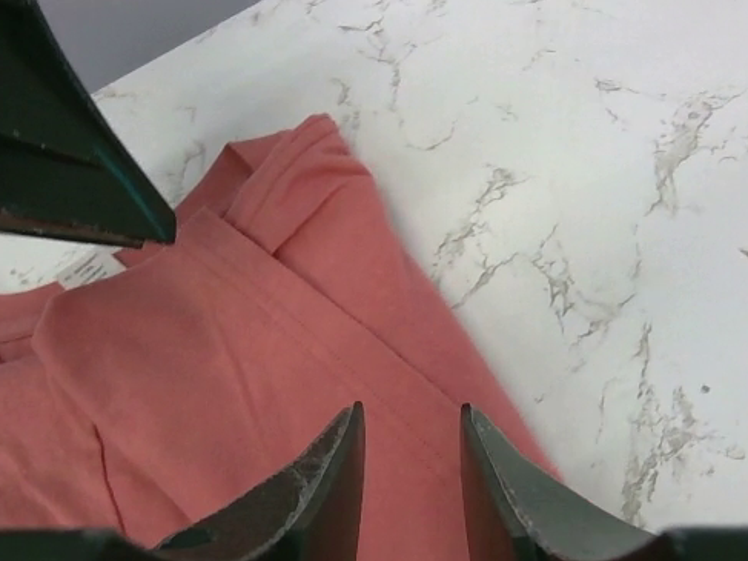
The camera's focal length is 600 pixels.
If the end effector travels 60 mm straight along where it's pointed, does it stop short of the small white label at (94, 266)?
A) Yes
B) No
A
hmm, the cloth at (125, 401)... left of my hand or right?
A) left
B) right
A
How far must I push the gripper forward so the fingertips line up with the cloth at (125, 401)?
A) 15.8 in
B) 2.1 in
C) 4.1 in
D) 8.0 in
B
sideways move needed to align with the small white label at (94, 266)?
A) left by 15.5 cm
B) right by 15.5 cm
A
